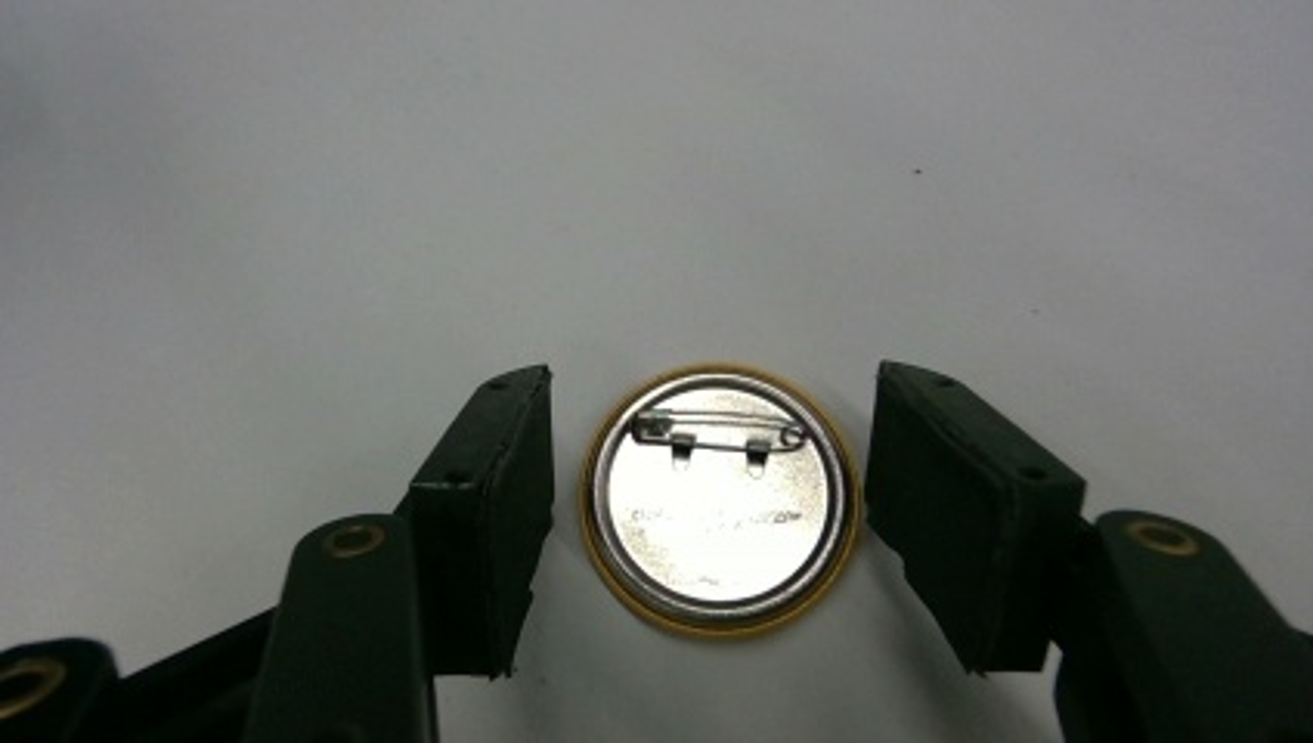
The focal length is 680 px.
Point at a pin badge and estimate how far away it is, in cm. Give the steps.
Pixel: (713, 499)
Endpoints: (586, 501), (856, 501)
Size in pixels = 856 - 586 = 270 px
Physical size: about 4.2 cm
Depth = focal length * physical size / size in pixels = 680 * 4.2 / 270 = 10.6 cm
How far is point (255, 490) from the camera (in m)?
0.115
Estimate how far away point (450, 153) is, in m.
0.147
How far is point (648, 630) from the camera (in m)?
0.101
